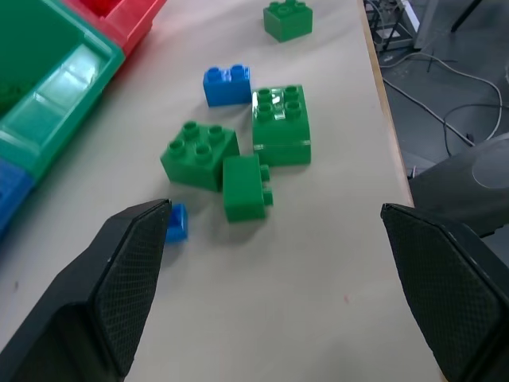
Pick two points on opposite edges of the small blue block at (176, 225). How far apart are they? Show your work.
Actual span ≈ 1.9 cm
Endpoints: (176, 204), (176, 242)
Span in the image = 242 − 204 = 38 px
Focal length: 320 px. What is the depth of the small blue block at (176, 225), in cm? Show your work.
Distance from the camera = focal length × actual span ÷ span in the image = 320 × 1.9 ÷ 38 = 16.0 cm
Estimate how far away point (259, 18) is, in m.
0.312
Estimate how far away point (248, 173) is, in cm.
16.0
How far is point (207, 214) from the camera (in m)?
0.167
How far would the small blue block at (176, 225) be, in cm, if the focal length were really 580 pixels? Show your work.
Distance from the camera = focal length × actual span ÷ span in the image = 580 × 1.9 ÷ 38 = 29.0 cm
